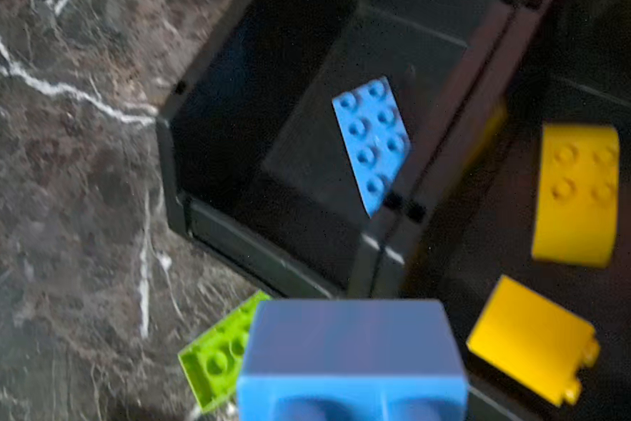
Suppose you list the objects from nearest to farthest relative to the camera. Is the small yellow brick near (x=578, y=172) listed earlier than the studs-up blue brick near (x=354, y=377)?
1: no
2: yes
Answer:
1
If some code reports x(the studs-up blue brick near (x=354, y=377)) < x(the small yellow brick near (x=578, y=172)) for this photo, which way across the image, left or right, does its x-axis run?
1: right
2: left
Answer:
1
Tap the small yellow brick near (x=578, y=172) on its left side, camera view. Does the small yellow brick near (x=578, y=172) end up farther or closer, relative to the studs-up blue brick near (x=354, y=377)?
1: closer
2: farther
Answer:
2
